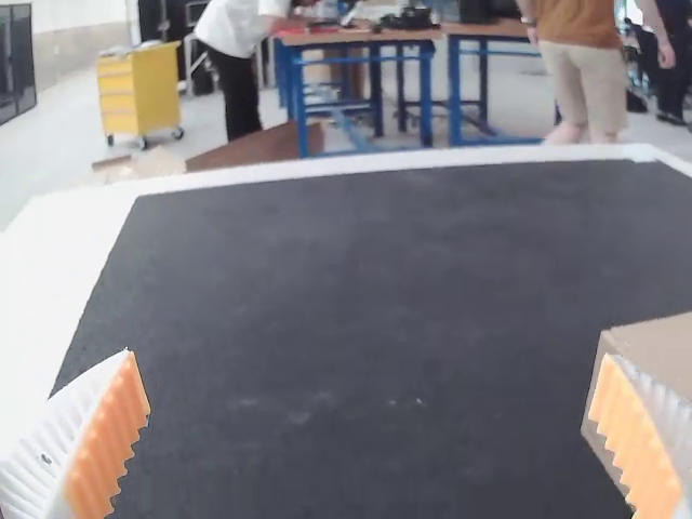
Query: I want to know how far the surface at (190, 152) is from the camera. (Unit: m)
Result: ~4.03 m
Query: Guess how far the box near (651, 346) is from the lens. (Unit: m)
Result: ~0.34 m
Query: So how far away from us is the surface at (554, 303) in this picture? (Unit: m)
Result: ~0.56 m
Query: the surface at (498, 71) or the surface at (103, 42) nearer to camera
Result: The surface at (103, 42)
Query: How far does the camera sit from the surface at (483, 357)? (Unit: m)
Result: ~0.48 m
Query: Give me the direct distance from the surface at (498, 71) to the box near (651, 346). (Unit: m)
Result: ~6.93 m
